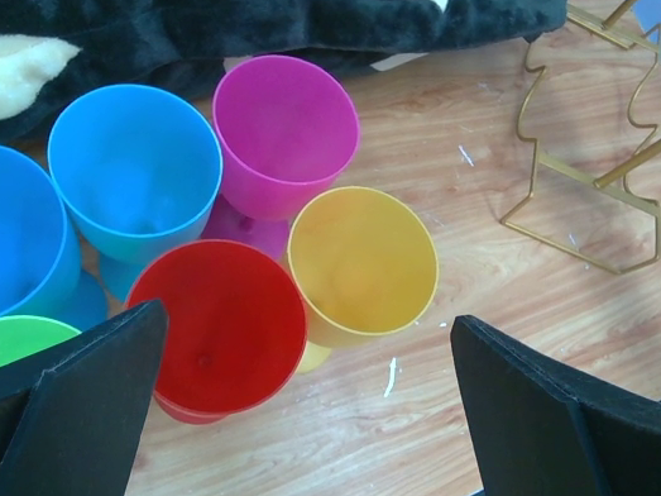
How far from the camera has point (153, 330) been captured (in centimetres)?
13.6

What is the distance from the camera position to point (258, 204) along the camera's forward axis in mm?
288

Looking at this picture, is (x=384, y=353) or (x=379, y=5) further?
(x=384, y=353)

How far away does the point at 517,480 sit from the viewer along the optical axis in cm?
10.2

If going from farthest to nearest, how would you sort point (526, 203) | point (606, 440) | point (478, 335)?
1. point (526, 203)
2. point (478, 335)
3. point (606, 440)

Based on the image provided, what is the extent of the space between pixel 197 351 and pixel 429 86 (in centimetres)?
38.4

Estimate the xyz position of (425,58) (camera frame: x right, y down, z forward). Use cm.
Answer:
(10.5, -21.0, 55.6)

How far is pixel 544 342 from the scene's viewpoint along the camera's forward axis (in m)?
0.47

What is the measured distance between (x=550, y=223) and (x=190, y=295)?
407mm

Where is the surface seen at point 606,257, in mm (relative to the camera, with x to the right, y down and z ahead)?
(294, 10, 537)

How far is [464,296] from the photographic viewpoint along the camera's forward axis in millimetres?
465

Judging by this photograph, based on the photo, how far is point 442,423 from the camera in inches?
16.36

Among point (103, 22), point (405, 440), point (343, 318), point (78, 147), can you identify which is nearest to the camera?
point (78, 147)

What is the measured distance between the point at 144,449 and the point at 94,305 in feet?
0.36

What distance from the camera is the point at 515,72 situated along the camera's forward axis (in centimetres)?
59.3

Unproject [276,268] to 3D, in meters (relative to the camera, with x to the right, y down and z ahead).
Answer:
(-0.027, 0.010, 0.244)

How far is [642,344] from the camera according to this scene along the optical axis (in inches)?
20.14

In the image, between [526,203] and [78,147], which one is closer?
[78,147]

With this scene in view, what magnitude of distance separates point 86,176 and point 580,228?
487mm

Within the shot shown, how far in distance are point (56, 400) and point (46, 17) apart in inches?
10.39

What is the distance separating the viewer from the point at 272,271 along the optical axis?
0.25 meters

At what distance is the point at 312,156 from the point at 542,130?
1.178ft
